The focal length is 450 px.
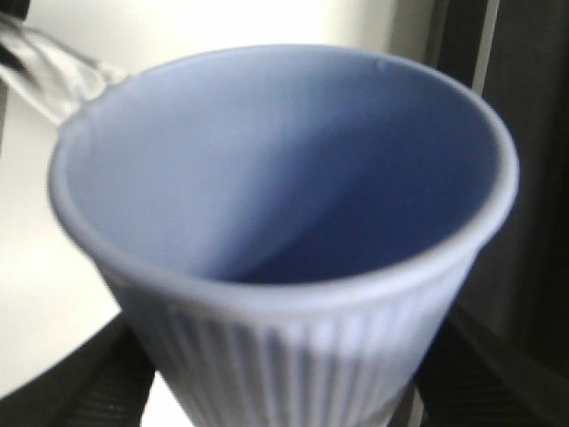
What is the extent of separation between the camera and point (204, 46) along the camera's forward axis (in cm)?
35.0

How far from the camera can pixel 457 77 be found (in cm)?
26.6

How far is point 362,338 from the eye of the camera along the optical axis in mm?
73

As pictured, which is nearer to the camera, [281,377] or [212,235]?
[281,377]

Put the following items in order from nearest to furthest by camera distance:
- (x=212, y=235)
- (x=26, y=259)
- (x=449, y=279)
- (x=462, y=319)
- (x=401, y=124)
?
1. (x=449, y=279)
2. (x=462, y=319)
3. (x=401, y=124)
4. (x=212, y=235)
5. (x=26, y=259)

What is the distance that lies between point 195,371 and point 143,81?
0.070m

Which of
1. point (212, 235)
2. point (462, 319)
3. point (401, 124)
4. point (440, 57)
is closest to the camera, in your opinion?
point (462, 319)

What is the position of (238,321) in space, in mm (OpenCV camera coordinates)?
(-7, 15, 65)

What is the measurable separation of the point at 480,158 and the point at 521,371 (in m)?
0.040

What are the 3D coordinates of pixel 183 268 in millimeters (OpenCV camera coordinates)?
(-29, 16, 131)

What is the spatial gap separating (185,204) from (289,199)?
35mm

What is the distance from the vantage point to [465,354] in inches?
3.43

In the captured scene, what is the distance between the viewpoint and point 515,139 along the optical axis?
27.8 cm

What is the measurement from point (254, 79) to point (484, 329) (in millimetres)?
89

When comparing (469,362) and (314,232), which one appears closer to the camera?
(469,362)

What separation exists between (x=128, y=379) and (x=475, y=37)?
25.5 centimetres

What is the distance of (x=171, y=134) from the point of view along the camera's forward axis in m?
0.121

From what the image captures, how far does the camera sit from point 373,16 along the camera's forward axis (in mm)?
338

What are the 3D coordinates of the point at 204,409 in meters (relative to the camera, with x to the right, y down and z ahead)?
(-0.016, 0.039, 0.092)

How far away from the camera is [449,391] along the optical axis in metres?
0.095

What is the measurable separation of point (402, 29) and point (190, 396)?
12.56 inches

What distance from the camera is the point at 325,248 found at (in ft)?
0.502

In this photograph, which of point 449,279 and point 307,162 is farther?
point 307,162
